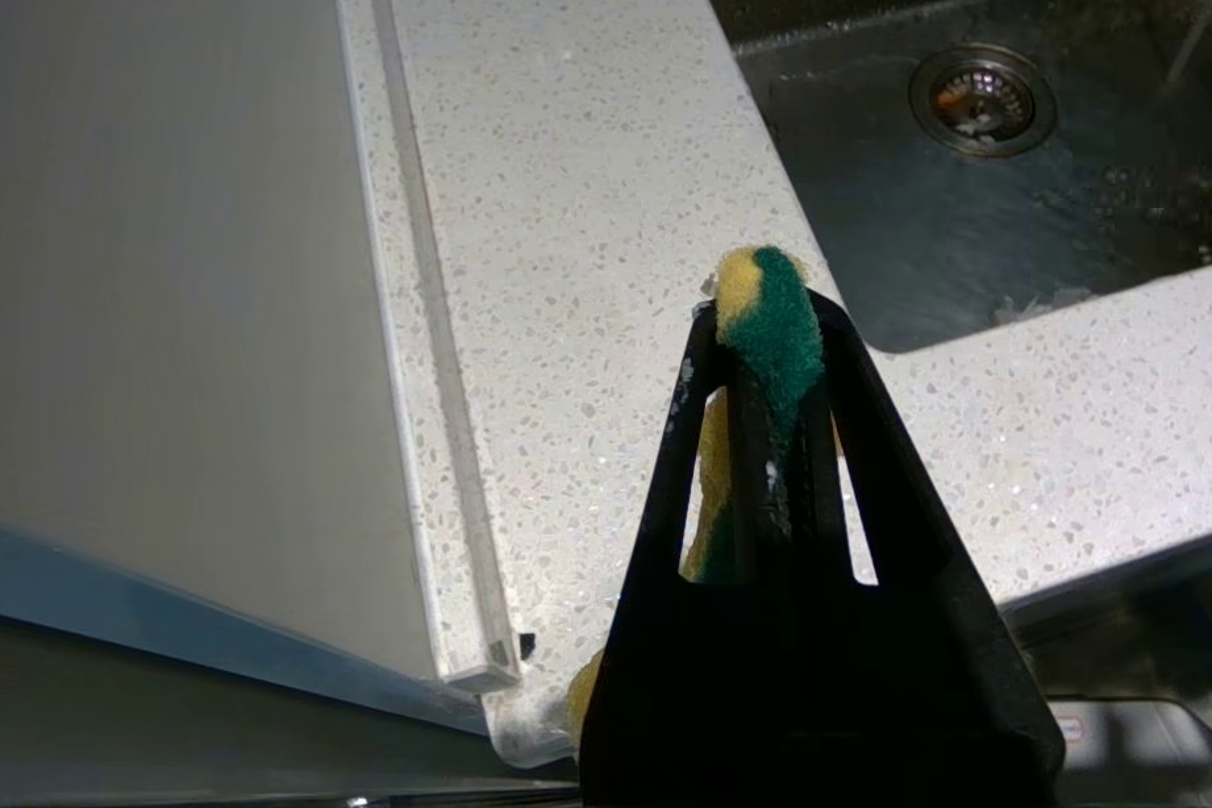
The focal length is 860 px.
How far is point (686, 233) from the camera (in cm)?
36.7
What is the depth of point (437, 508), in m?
0.294
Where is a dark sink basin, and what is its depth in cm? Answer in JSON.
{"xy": [959, 11], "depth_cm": 73.3}
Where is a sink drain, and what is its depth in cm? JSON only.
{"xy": [983, 103], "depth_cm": 69.9}
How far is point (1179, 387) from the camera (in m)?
0.327
